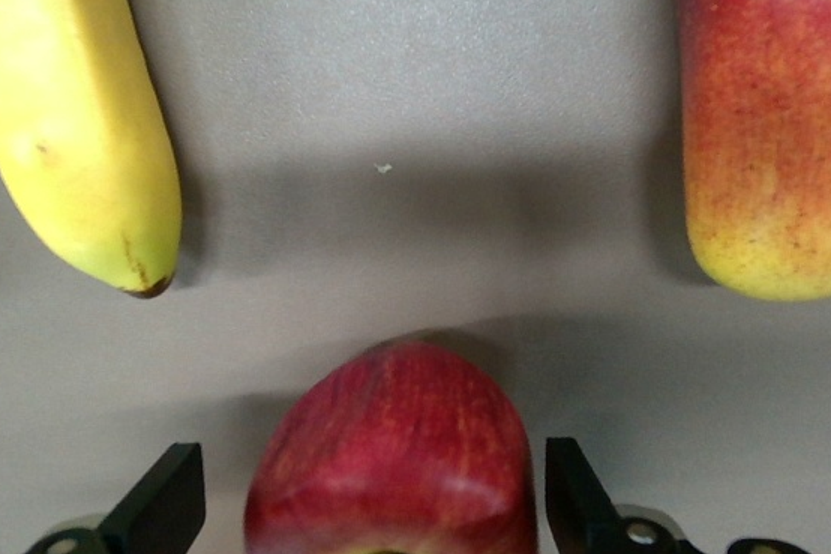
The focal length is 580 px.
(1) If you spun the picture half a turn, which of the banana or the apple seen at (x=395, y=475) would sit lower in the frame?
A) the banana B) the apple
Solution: A
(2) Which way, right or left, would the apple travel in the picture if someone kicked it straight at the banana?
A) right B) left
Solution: B
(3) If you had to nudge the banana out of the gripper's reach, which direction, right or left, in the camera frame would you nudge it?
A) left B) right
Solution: A
